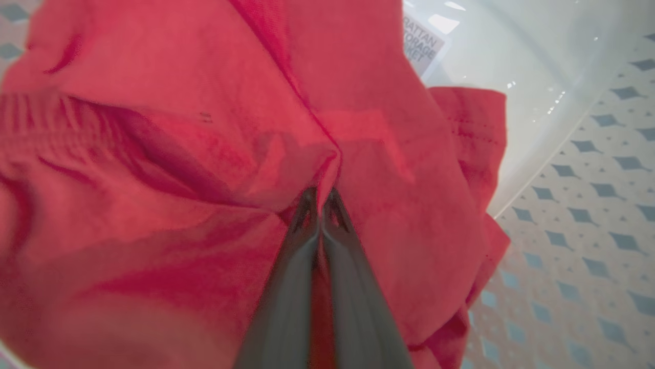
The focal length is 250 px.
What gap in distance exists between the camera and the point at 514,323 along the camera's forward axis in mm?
188

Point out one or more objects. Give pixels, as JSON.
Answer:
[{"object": "red clothing", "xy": [153, 154]}]

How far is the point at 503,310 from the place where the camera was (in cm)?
18.7

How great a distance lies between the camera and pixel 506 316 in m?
0.188

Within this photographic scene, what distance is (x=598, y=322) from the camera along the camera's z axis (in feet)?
0.540
